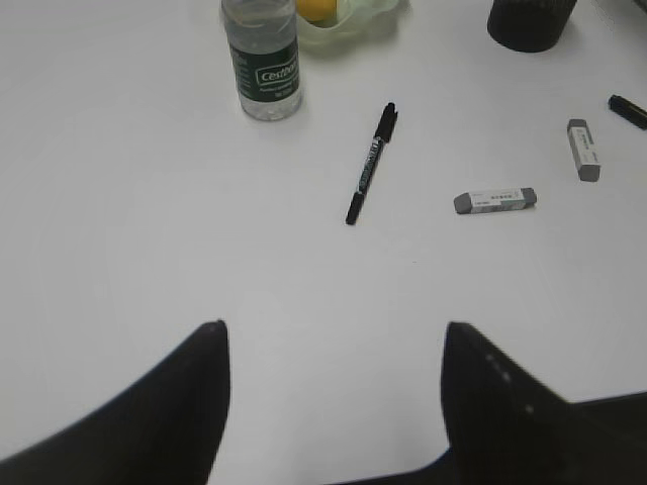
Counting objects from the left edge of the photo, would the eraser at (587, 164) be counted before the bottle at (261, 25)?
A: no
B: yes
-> A
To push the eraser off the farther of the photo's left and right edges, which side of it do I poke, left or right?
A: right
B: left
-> A
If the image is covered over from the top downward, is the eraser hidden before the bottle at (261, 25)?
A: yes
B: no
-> B
